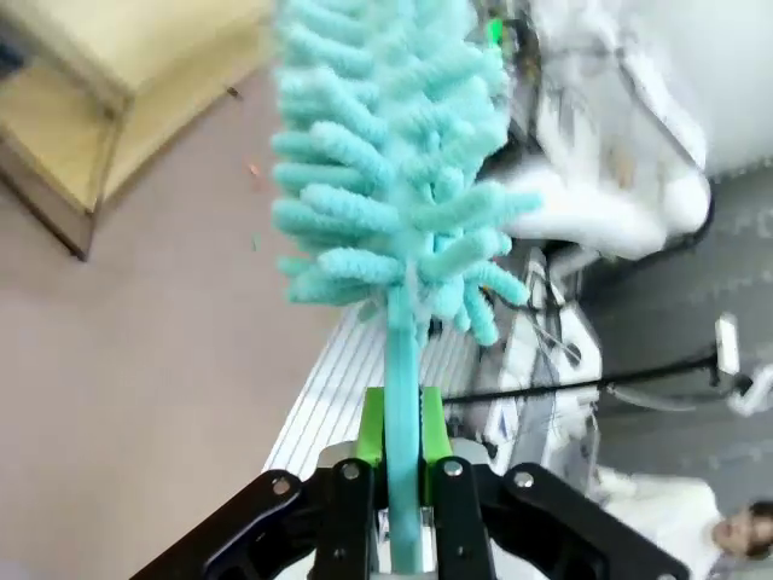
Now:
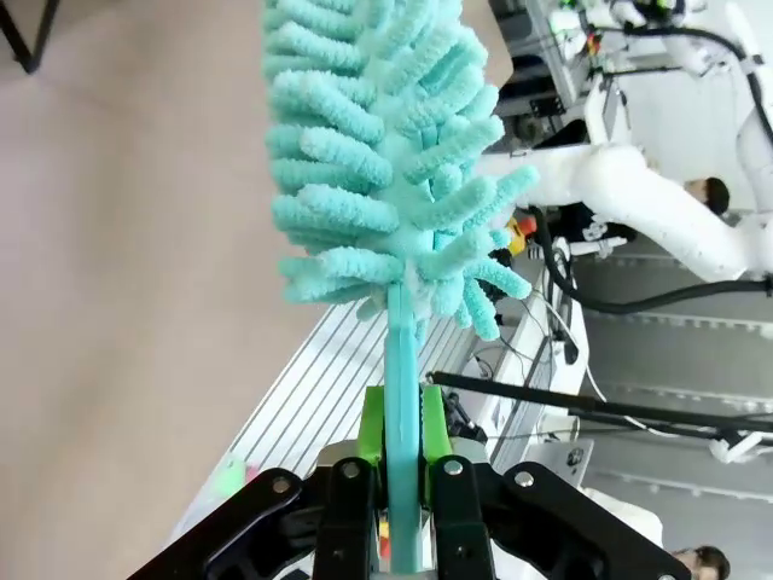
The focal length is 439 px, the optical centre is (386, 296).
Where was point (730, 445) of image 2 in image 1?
[742, 391]
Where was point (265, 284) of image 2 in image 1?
[264, 358]
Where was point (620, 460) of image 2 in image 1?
[674, 444]
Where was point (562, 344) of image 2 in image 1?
[560, 352]
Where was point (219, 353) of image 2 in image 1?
[243, 407]
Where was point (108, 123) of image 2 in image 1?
[140, 281]
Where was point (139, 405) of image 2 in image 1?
[197, 447]
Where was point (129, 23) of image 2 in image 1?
[134, 215]
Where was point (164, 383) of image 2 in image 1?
[211, 431]
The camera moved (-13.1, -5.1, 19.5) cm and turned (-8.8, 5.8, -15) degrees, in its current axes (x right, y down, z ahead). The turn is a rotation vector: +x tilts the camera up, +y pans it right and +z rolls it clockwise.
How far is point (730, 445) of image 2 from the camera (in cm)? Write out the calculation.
In image 1: (742, 391)
Lens distortion: too large to triangulate
Depth by eye ≈ 93.9 cm
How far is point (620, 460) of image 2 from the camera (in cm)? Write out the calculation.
In image 1: (674, 444)
Lens distortion: too large to triangulate
Depth by eye ≈ 221.3 cm
